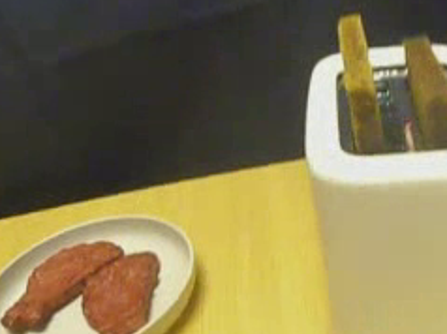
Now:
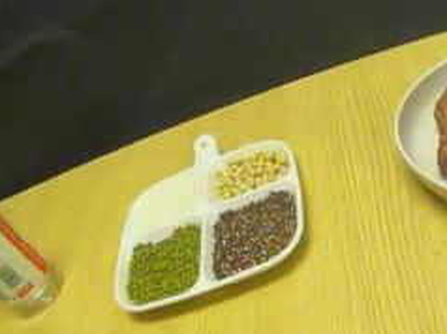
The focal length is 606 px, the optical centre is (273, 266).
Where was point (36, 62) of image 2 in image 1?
out of view
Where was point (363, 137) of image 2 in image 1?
out of view
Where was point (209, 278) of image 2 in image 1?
out of view
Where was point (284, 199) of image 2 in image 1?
out of view
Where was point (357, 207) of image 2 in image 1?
out of view
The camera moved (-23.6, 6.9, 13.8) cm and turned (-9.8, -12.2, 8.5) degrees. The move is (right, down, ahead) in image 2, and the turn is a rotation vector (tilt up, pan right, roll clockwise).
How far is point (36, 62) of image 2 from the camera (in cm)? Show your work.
Same point in image 1: out of view, so can't triangulate
Depth ≈ 59.5 cm
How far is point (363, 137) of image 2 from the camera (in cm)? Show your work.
Same point in image 1: out of view, so can't triangulate
Depth ≈ 48.5 cm
